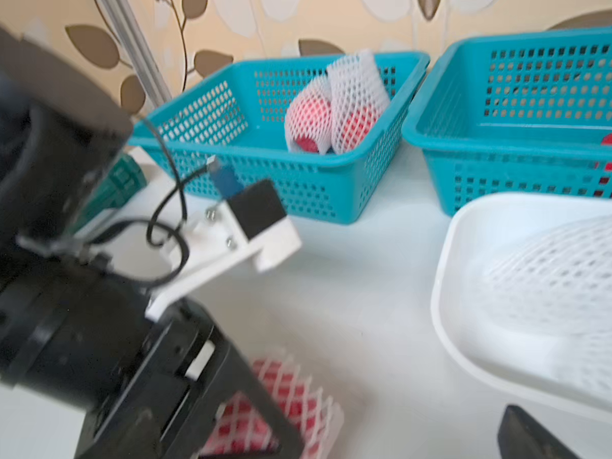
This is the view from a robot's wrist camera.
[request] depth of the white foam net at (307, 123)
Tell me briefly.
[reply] The camera sees the white foam net at (307, 123) at a depth of 45.1 cm.
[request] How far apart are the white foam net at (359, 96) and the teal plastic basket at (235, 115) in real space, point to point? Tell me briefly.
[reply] Straight-line distance, the white foam net at (359, 96) to the teal plastic basket at (235, 115): 28.1 cm.
